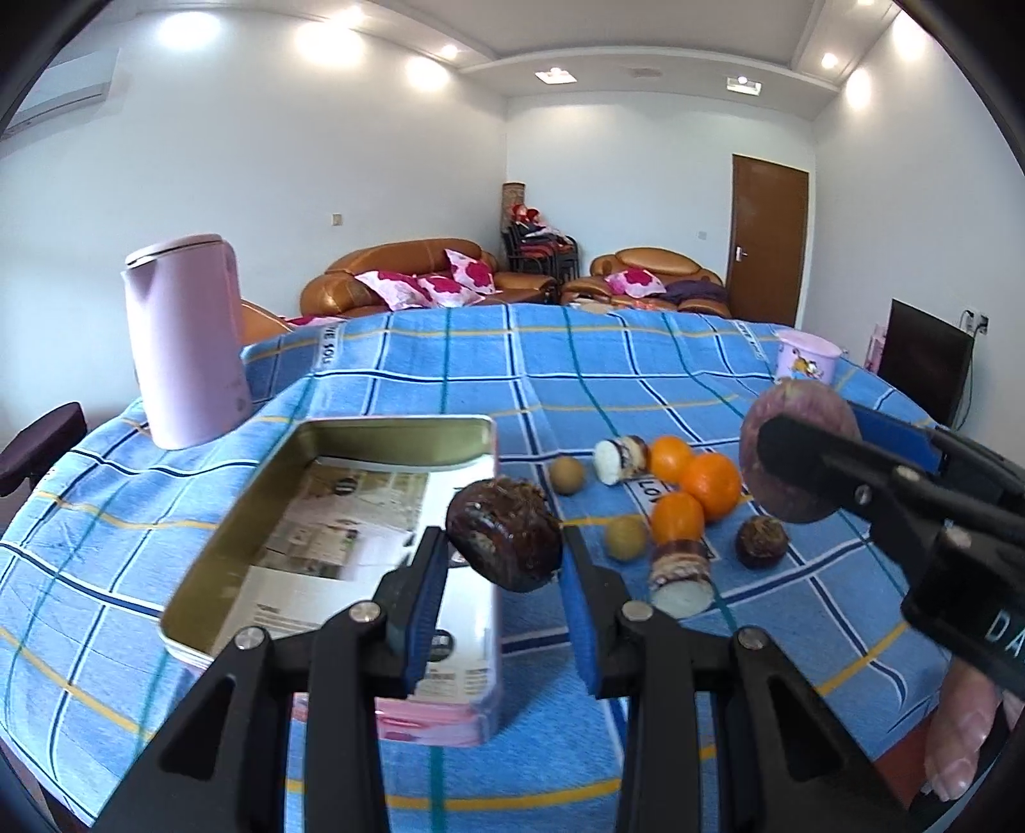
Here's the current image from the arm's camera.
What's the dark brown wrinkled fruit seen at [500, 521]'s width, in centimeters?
2.7 centimeters
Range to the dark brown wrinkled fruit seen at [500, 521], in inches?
4.1 inches
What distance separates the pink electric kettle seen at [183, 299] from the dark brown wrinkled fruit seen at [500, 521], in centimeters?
38.3 centimeters
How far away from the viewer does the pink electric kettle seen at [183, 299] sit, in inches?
10.6 inches
